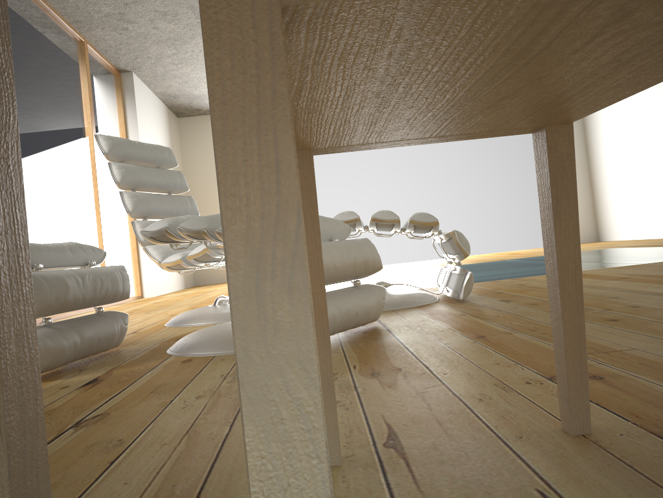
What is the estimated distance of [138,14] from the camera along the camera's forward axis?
4878 mm

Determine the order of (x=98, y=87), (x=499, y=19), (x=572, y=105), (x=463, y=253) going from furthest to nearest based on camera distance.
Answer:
(x=98, y=87) > (x=463, y=253) > (x=572, y=105) > (x=499, y=19)

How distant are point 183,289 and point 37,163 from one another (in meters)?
3.54

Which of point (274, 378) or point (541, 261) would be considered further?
point (541, 261)

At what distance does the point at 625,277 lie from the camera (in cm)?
269

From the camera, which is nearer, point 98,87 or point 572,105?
point 572,105

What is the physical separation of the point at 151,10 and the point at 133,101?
1.61 meters

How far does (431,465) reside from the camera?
0.68 meters

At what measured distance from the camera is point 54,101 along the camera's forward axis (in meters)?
4.48

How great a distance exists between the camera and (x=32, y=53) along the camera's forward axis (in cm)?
420

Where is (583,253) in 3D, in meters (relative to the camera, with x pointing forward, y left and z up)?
(5.31, -2.33, -0.20)

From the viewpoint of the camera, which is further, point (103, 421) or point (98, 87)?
point (98, 87)

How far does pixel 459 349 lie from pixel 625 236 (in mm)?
7354

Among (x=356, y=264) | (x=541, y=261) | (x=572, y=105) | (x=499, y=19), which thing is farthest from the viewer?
(x=541, y=261)

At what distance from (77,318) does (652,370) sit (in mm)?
1585

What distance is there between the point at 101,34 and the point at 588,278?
15.0 feet

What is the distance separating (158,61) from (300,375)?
6306mm

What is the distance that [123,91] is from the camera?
20.4 feet

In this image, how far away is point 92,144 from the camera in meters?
5.19

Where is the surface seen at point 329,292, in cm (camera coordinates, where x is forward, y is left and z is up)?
(175, 0, -19)

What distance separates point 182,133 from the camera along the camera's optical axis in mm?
8334

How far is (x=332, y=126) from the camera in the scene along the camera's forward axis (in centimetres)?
57

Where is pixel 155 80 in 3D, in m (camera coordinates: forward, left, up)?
(6.61, 2.02, 1.74)
